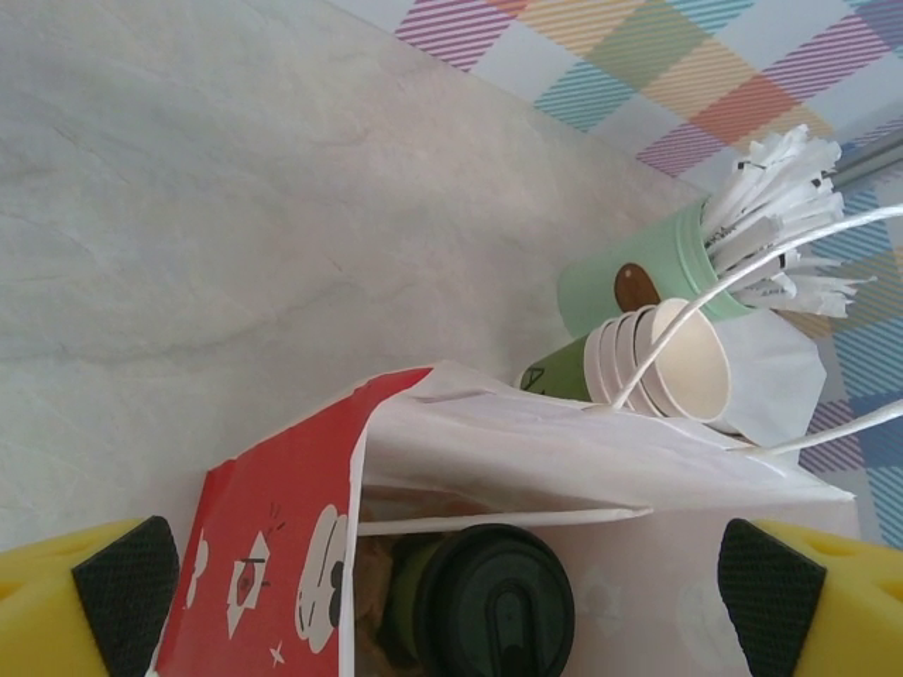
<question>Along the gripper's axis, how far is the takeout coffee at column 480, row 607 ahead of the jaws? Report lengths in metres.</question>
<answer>0.113 metres.</answer>
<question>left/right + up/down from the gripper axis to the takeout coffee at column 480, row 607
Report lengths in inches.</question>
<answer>Right: 0.7 inches, down: 6.2 inches.</answer>
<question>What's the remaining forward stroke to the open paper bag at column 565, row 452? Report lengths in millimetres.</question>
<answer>117 millimetres.</answer>
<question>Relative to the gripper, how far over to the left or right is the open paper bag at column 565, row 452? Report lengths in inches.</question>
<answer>Right: 2.0 inches.</answer>
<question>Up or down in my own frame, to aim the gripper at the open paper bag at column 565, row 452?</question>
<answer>Down.</answer>
